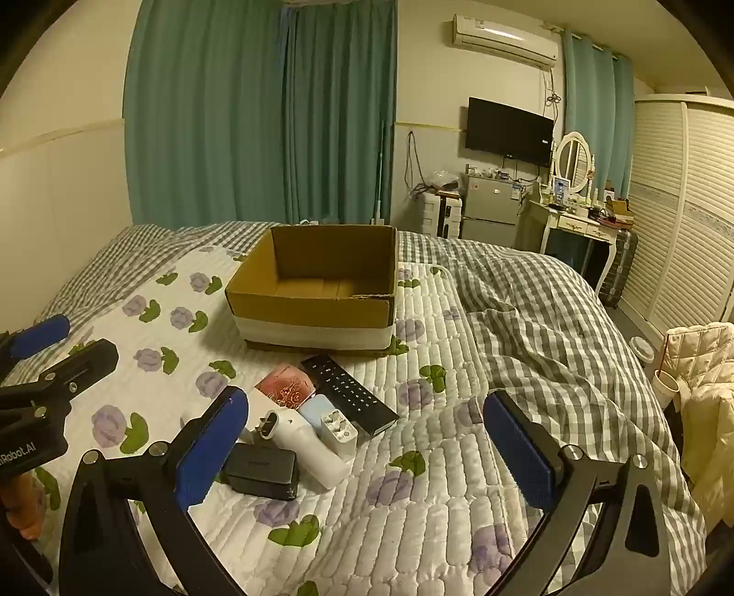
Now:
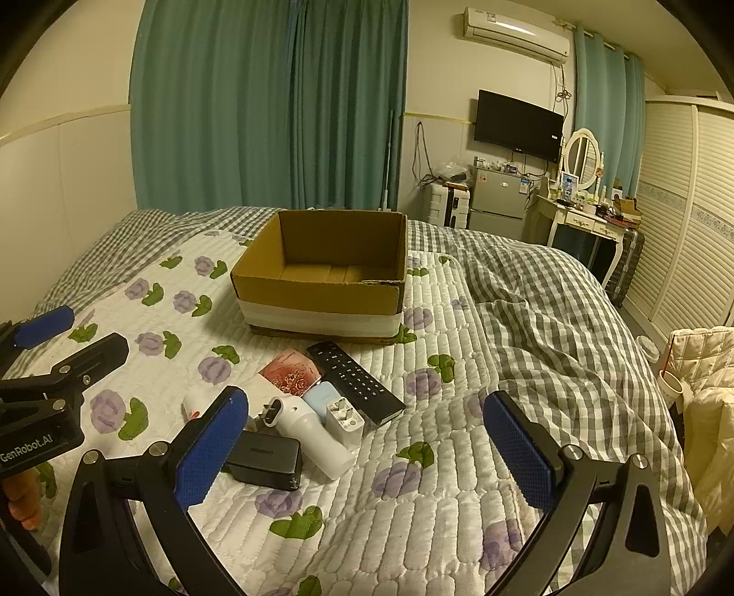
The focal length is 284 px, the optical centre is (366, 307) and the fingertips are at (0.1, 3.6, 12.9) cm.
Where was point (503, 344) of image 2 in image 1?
[493, 352]
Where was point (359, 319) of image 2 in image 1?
[352, 332]
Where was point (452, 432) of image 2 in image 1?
[443, 440]
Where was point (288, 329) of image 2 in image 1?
[283, 343]
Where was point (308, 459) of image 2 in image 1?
[304, 469]
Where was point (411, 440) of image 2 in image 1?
[403, 449]
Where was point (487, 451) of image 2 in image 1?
[477, 458]
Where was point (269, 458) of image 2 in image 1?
[267, 469]
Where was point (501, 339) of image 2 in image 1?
[491, 348]
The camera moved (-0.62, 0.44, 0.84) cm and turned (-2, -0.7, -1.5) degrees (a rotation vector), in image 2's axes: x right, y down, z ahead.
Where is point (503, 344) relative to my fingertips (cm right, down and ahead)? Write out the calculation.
Match in image 1: (493, 352)
Lens distortion: small
Without the rotation = (493, 352) rotated by (2, 0.7, 1.5) degrees = (495, 345)
Shift in x = 495 - 503 = -8 px, too small to triangulate
Depth ≈ 31.4 cm
Right of the camera ≈ 16.6 cm
Down from the camera ≈ 4.4 cm
Offset = (right, down, depth) - fingertips = (16.6, 4.4, 31.4) - (0.1, 3.6, 12.9) = (16.5, 0.8, 18.5) cm
Between the fingers? no
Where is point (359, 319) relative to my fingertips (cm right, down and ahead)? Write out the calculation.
Match in image 1: (352, 332)
Lens distortion: small
Without the rotation = (352, 332) rotated by (2, 0.7, 1.5) degrees = (355, 322)
Shift in x = 355 - 359 = -4 px, too small to triangulate
Depth ≈ 34.9 cm
Right of the camera = (x - centre x) · depth / focal length = (359 - 366) · 34.9 / 284 = -0.9 cm
Down from the camera = (y - centre y) · depth / focal length = (319 - 307) · 34.9 / 284 = 1.5 cm
Offset = (right, down, depth) - fingertips = (-0.9, 1.5, 34.9) - (0.1, 3.6, 12.9) = (-1.0, -2.1, 22.0) cm
Between the fingers? no
